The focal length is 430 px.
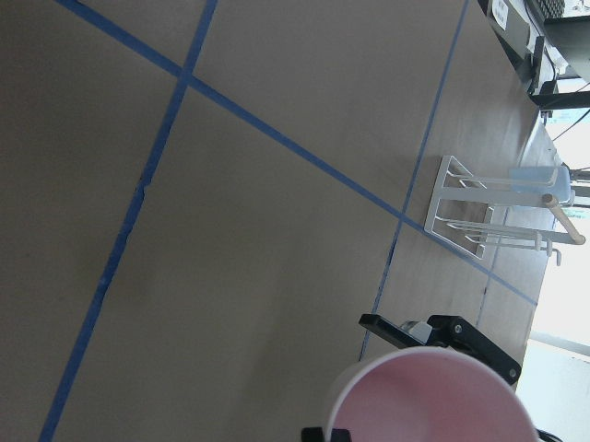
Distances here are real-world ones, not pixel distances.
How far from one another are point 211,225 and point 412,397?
24.0 cm

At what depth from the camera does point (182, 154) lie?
0.374 meters

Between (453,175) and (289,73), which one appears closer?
(289,73)

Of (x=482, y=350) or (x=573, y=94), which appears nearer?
(x=482, y=350)

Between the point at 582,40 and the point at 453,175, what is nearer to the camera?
the point at 453,175

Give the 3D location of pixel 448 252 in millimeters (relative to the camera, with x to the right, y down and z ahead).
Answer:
(273, 52, 765)

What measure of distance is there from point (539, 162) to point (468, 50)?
1.568 feet

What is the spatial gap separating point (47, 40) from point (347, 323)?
1.495ft

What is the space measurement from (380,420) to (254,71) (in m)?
0.326

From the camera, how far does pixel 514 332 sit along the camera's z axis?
1.091 m

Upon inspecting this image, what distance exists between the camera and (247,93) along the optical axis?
41.5cm

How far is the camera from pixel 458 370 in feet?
0.727

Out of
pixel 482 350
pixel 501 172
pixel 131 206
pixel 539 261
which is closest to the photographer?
pixel 482 350

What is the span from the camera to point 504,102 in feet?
2.802

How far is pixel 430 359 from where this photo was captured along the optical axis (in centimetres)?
22.4

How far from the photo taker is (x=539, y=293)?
1204 mm

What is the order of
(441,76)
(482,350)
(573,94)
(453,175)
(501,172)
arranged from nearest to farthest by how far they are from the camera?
1. (482,350)
2. (441,76)
3. (453,175)
4. (501,172)
5. (573,94)

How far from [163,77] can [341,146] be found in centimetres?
23.7

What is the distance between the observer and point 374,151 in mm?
570

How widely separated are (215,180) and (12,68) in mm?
176

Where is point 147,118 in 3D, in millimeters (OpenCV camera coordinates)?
(-120, -86, 349)

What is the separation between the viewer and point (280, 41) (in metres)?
0.434

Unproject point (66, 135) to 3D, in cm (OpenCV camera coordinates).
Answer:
(-16.5, -6.3, 30.9)
